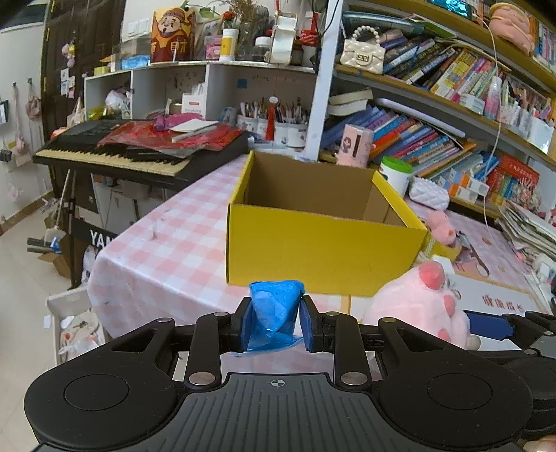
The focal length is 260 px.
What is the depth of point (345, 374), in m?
0.06
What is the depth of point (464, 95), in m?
0.53
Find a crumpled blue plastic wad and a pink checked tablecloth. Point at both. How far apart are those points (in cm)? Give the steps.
Crumpled blue plastic wad: pixel (274, 313), depth ≈ 13.5 cm
Pink checked tablecloth: pixel (166, 253), depth ≈ 35.9 cm
Offset across the image ≈ 16.5 cm
Depth offset = 35.9 − 13.5 = 22.4 cm
Total distance = √(offset across the image² + depth offset²) = √(16.5² + 22.4²) = 27.8 cm
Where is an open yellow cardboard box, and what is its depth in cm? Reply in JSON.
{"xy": [320, 247], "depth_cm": 29.7}
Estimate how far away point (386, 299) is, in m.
0.17
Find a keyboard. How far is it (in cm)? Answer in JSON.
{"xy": [115, 153], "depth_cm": 65.7}
